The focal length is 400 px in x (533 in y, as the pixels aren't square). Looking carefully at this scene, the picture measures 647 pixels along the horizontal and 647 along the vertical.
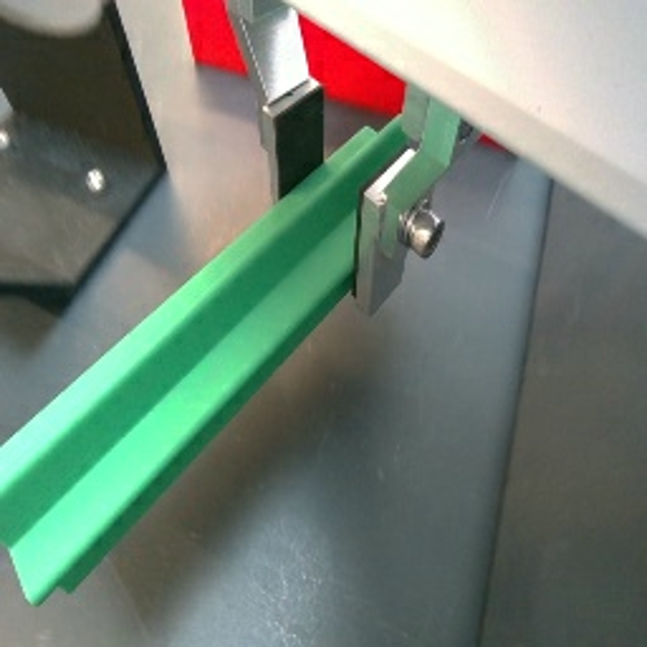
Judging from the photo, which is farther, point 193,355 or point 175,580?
point 175,580

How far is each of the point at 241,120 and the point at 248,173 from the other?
4.1 centimetres

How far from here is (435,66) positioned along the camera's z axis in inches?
2.43

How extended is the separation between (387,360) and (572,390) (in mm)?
70

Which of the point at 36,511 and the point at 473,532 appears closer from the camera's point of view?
the point at 36,511

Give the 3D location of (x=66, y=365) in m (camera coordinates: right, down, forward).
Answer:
(-0.114, 0.014, 0.180)

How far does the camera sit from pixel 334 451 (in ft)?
0.518

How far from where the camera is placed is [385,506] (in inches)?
5.82

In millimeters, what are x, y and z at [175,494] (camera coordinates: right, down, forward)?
(-55, 50, 153)

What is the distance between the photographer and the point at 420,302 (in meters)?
0.188

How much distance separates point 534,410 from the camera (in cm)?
14.8

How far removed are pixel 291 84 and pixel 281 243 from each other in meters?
0.038

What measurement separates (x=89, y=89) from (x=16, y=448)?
0.562ft

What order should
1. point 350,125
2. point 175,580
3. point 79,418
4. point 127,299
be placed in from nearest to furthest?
point 79,418 < point 175,580 < point 127,299 < point 350,125

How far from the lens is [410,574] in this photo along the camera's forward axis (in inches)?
5.42

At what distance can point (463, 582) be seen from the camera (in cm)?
13.6

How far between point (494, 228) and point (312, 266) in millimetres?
122

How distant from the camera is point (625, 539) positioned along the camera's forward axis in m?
0.107

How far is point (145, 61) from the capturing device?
289 millimetres

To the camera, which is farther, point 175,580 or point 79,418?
point 175,580

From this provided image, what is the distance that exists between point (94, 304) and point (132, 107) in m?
0.079

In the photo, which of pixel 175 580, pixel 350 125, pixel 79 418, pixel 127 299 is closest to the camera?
pixel 79 418

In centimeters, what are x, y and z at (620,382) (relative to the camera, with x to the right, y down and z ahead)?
(10.0, 1.5, 12.9)
